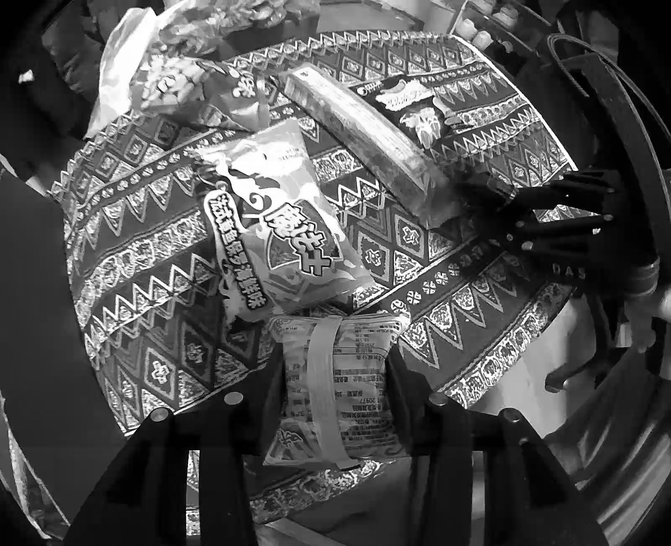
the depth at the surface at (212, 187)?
about 6.5 inches
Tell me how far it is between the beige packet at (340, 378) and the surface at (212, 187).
about 6.2 inches
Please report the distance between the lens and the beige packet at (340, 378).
about 3.5 inches
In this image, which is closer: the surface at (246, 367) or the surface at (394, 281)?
the surface at (246, 367)
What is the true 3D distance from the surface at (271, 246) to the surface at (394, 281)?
about 3.5 inches
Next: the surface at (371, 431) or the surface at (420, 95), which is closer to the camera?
the surface at (371, 431)
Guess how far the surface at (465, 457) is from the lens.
about 1.9 inches
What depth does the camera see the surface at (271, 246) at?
about 6.2 inches
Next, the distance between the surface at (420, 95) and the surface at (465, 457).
about 10.9 inches
